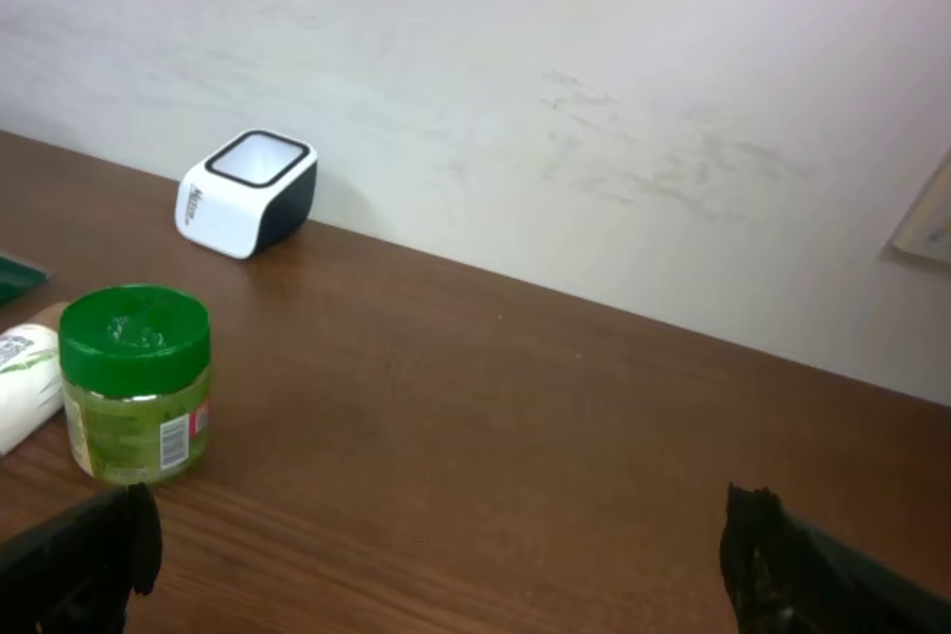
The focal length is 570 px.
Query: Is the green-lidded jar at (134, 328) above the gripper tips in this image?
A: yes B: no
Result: A
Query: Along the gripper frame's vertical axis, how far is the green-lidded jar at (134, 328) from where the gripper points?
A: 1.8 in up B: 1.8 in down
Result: B
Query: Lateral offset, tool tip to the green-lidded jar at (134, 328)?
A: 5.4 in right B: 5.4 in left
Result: B
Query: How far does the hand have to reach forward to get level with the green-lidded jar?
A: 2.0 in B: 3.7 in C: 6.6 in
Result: C
